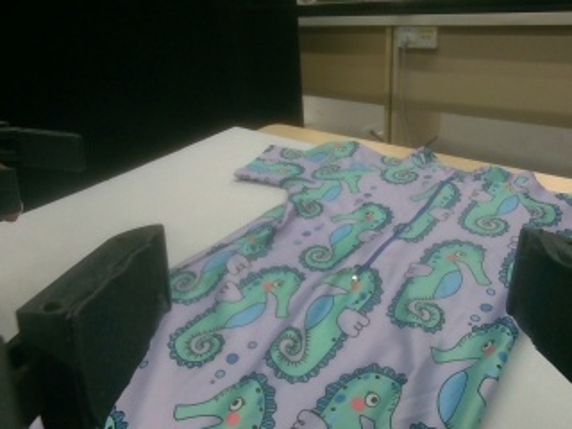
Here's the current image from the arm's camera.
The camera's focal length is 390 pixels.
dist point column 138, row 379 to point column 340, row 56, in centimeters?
About 194 cm, straight-line.
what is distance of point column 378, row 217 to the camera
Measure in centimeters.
Roughly 40 cm.
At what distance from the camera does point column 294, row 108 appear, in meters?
Close to 1.42 m.
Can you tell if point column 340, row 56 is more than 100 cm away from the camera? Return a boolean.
True
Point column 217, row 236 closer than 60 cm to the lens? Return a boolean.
True
